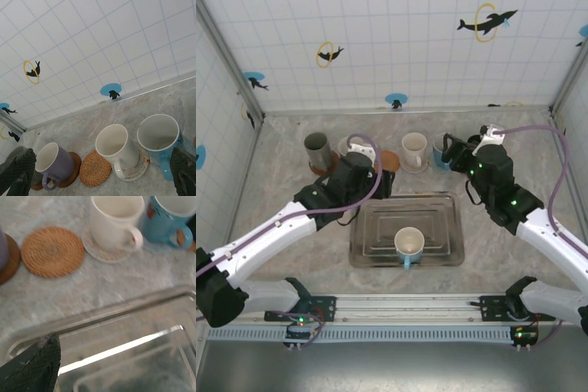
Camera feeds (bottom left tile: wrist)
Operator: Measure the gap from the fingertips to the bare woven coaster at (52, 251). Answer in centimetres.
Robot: 29.8
